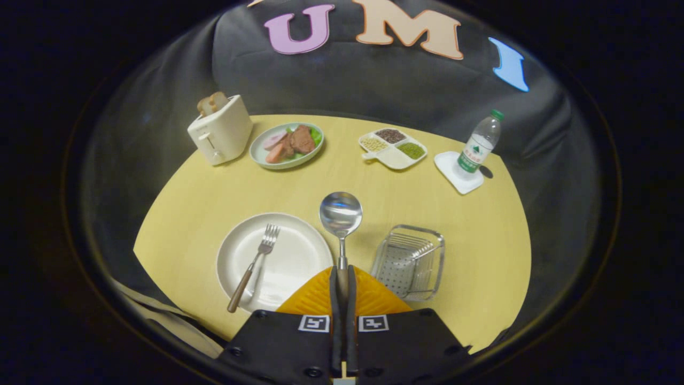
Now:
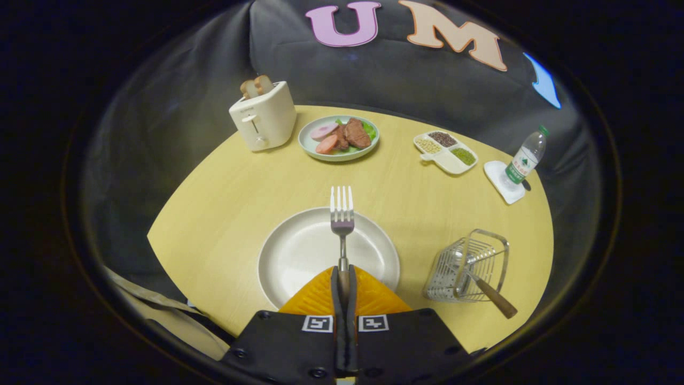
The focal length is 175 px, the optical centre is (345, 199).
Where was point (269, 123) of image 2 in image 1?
[223, 139]
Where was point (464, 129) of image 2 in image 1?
[420, 123]
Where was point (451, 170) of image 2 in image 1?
[395, 166]
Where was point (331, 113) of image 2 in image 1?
[282, 121]
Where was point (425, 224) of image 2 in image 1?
[365, 222]
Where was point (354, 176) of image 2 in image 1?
[298, 181]
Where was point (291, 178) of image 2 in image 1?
[243, 188]
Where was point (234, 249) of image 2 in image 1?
[201, 256]
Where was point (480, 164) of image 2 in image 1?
[430, 156]
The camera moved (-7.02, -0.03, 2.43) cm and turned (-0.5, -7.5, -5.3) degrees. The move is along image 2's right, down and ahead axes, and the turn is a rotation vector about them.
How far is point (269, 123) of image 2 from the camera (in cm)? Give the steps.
Match in image 1: (223, 139)
Lens distortion: too large to triangulate
Depth ≈ 37.3 cm
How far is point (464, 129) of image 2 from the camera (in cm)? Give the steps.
Match in image 1: (420, 123)
Lens distortion: too large to triangulate
Depth ≈ 50.9 cm
